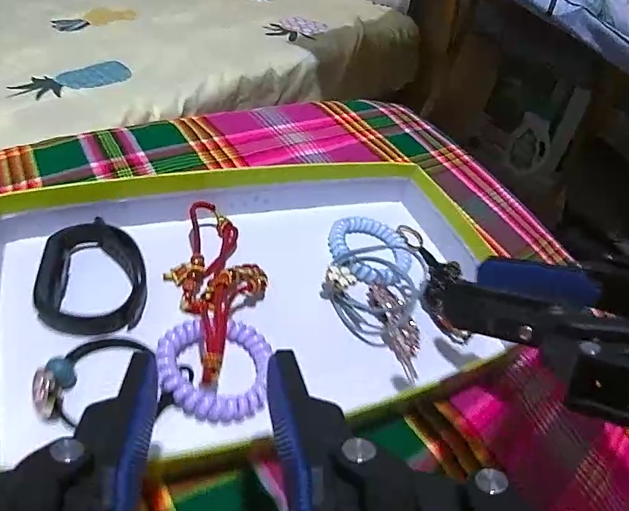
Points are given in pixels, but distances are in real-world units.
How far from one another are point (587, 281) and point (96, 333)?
0.728 feet

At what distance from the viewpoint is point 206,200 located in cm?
25.5

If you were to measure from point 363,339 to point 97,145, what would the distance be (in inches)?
8.85

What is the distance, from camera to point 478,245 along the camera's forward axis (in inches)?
10.75

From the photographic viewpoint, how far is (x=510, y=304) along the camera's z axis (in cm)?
15.0

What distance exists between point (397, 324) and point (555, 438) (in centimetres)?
12.2

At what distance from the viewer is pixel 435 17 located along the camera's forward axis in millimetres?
1083

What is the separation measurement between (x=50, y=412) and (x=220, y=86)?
51.4 centimetres

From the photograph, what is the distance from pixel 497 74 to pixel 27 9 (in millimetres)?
1249

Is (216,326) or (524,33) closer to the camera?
(216,326)

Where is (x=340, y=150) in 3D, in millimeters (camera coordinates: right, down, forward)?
(23, -84, 361)

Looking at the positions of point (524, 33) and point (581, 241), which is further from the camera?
point (524, 33)

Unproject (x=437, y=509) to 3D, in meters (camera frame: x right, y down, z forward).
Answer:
(0.026, 0.047, 0.073)

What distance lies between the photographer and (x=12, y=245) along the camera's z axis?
0.673 ft

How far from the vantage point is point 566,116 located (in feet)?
3.802

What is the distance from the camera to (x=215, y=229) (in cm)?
25.7

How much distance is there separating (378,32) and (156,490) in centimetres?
103.3

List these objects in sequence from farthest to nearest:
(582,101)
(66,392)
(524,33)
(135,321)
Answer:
(582,101), (524,33), (135,321), (66,392)

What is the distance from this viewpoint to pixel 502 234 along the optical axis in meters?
0.341

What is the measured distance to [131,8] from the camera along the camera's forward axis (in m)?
0.788

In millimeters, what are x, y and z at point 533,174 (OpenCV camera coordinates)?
(698, -241, 1272)

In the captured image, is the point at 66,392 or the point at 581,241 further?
the point at 581,241

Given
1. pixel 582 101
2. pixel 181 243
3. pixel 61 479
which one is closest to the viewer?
pixel 61 479
